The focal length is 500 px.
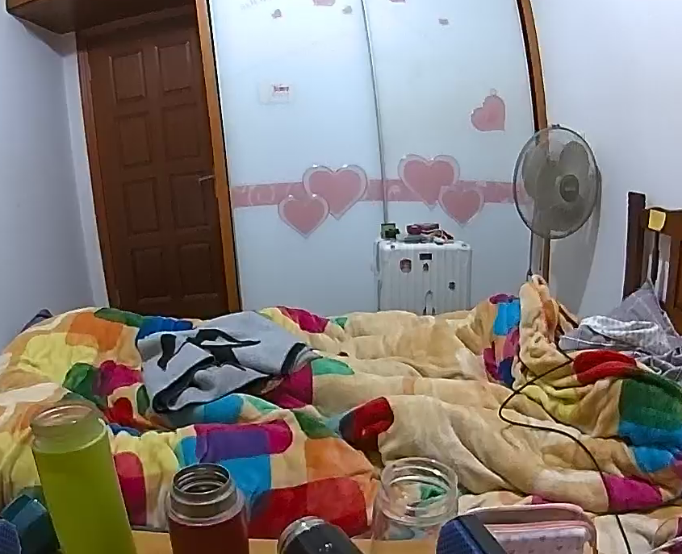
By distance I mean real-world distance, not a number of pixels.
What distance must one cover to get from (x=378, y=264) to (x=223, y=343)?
1.048 metres

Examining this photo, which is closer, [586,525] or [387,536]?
[387,536]

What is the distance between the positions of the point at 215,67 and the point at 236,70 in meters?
0.099

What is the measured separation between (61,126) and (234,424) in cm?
257.0

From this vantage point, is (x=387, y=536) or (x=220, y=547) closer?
(x=220, y=547)

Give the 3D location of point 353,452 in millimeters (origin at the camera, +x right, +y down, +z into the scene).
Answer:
(24, 252, 696)

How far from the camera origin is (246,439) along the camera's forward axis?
682mm

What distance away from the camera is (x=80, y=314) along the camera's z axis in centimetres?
117.8

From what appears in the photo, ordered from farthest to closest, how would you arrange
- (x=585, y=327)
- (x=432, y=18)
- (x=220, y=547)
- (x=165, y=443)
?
(x=432, y=18), (x=585, y=327), (x=165, y=443), (x=220, y=547)

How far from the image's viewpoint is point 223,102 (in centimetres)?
219.3

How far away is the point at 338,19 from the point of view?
213.1 centimetres

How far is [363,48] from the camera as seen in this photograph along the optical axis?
216.3 centimetres

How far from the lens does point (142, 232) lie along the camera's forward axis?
282.5 cm

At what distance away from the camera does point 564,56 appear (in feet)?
6.297

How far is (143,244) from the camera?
9.319 ft

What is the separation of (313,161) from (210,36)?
75.6 cm

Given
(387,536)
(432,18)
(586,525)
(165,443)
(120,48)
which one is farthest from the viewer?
(120,48)

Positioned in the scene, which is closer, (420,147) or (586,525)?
(586,525)

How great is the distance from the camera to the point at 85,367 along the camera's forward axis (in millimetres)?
1035

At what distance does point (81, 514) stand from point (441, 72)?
7.573ft

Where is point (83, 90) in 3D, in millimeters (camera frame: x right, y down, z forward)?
(-1471, -1224, 2634)

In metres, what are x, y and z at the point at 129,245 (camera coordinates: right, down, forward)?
(-1.258, -0.222, 2.838)

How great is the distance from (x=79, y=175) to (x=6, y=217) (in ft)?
2.763
